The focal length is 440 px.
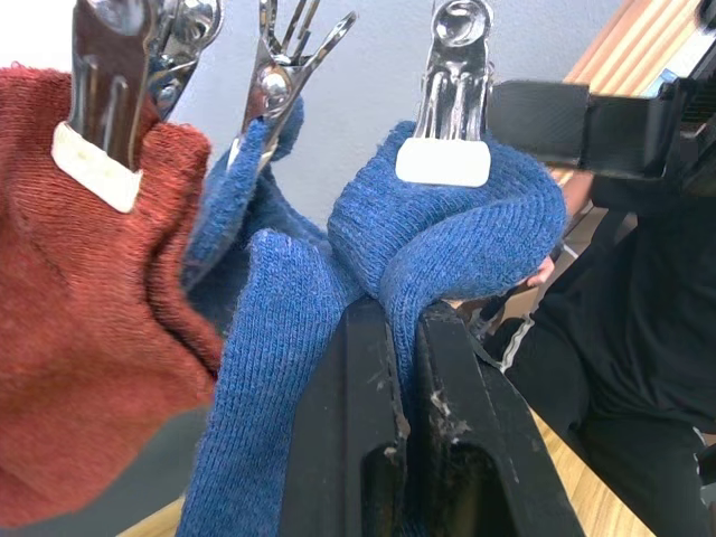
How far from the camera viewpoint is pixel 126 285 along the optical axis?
0.330 feet

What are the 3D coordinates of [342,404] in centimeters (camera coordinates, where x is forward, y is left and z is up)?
(6.4, 0.2, -2.0)

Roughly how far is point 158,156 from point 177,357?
49 millimetres

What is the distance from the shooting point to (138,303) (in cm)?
10.1

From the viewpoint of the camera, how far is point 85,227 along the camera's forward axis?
102 millimetres

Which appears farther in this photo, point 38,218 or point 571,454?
point 571,454

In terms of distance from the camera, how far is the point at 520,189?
0.094 metres

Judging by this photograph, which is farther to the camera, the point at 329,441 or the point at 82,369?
the point at 82,369

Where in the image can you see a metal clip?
(445,79)

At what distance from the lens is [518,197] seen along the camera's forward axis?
3.63 inches

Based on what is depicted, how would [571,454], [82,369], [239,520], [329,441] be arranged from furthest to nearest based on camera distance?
[571,454]
[82,369]
[239,520]
[329,441]

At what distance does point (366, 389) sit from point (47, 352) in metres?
0.097

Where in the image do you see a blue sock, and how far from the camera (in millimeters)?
(228,204), 105 millimeters

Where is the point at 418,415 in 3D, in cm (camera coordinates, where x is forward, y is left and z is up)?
(6.8, -1.0, -2.3)

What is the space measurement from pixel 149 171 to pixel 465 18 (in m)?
0.079

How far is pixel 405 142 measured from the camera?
0.341ft

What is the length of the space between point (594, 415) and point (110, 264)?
40.55 inches

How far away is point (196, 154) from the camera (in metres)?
0.100

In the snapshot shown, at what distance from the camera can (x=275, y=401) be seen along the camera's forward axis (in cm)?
8.5
